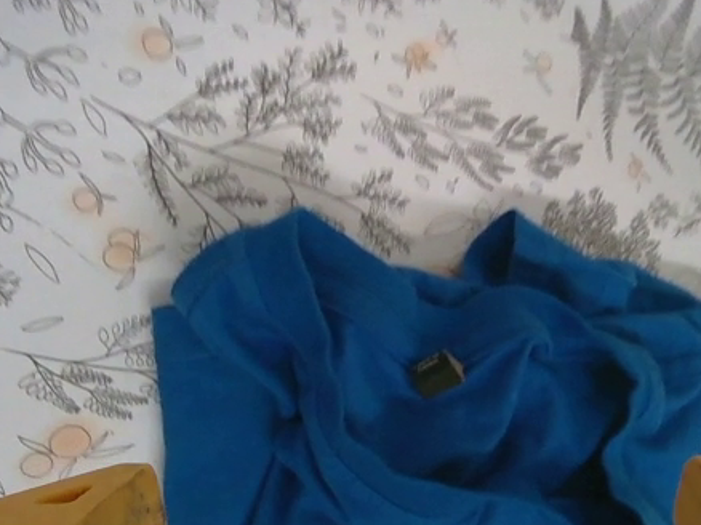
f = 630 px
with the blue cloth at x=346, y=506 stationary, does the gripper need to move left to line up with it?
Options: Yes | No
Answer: Yes
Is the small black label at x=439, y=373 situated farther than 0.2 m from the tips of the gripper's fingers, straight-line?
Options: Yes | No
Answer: No
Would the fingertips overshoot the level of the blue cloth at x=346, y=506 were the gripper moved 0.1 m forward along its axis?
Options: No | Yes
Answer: Yes
